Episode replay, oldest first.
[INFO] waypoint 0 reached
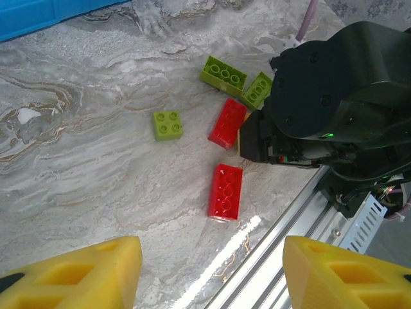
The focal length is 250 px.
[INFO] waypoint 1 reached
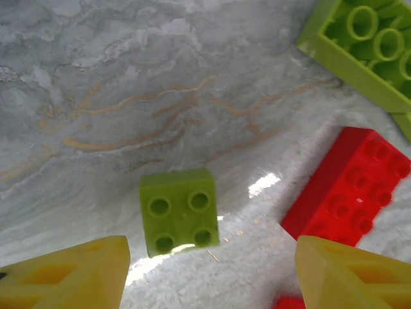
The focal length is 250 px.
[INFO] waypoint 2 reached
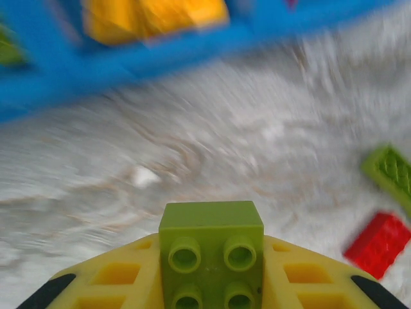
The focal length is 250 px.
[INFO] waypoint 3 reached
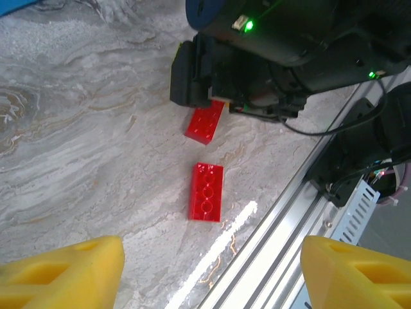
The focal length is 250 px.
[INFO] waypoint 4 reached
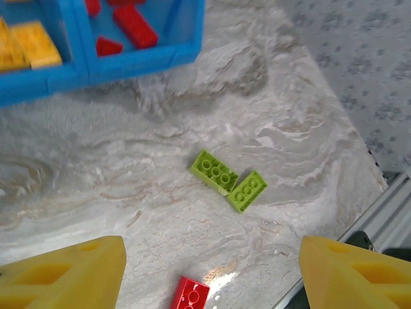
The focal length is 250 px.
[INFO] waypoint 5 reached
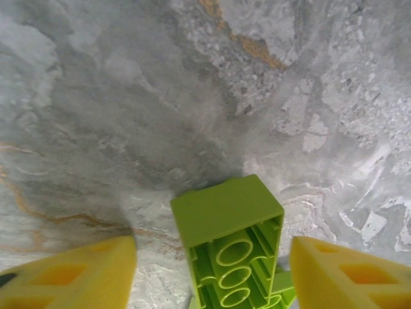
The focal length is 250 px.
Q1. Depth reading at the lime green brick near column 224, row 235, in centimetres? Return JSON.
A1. {"estimate_cm": 7.2}

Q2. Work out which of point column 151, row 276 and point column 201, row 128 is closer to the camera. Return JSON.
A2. {"estimate": "point column 201, row 128"}

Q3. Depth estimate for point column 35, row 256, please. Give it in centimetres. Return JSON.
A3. {"estimate_cm": 8.2}

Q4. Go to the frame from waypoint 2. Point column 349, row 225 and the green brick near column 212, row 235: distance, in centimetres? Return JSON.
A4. {"estimate_cm": 23.5}

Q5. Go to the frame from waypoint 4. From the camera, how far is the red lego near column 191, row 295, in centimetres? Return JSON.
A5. {"estimate_cm": 28.4}

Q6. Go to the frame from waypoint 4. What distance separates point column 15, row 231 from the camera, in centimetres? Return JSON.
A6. {"estimate_cm": 25.4}

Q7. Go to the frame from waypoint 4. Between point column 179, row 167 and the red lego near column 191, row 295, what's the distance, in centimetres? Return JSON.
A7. {"estimate_cm": 15.6}

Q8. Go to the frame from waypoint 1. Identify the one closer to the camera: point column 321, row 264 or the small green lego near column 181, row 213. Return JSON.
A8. {"estimate": "point column 321, row 264"}

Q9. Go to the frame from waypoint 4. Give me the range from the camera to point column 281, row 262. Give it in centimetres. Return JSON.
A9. {"estimate_cm": 36.5}

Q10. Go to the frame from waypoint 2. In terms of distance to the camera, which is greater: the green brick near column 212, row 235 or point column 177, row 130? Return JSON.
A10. {"estimate": "point column 177, row 130"}

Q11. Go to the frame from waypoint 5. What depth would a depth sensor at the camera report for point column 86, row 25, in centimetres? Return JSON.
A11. {"estimate_cm": 5.3}

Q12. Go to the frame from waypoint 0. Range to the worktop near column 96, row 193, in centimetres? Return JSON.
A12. {"estimate_cm": 27.7}

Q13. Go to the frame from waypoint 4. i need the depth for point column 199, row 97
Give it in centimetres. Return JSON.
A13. {"estimate_cm": 39.0}

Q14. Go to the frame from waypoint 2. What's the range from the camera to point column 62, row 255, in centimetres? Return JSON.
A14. {"estimate_cm": 21.9}

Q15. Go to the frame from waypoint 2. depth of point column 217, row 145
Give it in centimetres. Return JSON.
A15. {"estimate_cm": 24.4}

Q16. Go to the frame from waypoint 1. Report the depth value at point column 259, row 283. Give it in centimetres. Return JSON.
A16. {"estimate_cm": 14.1}

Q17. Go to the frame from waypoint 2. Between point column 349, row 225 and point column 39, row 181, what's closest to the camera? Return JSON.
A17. {"estimate": "point column 39, row 181"}

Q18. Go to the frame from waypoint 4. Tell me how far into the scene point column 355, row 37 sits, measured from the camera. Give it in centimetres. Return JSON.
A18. {"estimate_cm": 52.3}

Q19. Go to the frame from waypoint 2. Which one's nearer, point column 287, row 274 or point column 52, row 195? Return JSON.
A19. {"estimate": "point column 287, row 274"}

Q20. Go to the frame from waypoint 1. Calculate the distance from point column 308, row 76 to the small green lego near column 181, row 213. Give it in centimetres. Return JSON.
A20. {"estimate_cm": 9.0}

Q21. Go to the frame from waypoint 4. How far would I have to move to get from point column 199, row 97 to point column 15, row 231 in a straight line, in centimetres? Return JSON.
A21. {"estimate_cm": 28.2}

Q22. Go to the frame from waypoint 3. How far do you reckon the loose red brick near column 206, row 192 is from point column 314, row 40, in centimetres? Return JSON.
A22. {"estimate_cm": 19.7}

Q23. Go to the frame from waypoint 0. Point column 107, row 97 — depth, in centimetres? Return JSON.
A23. {"estimate_cm": 31.4}

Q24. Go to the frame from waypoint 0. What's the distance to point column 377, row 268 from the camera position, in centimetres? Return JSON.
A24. {"estimate_cm": 6.5}

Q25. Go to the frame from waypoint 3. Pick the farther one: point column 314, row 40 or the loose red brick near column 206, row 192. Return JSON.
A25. {"estimate": "loose red brick near column 206, row 192"}

